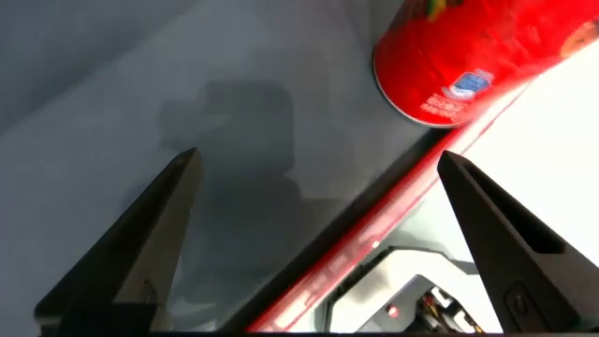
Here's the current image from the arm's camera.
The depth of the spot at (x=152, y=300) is 3.3 in.
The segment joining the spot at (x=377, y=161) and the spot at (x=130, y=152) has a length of 4.8 in.
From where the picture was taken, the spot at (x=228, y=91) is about 6.4 in away.
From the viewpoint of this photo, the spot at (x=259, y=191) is 5.9 in away.
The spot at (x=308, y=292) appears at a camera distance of 6.0 in.
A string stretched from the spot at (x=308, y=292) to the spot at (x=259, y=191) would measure 2.2 in.
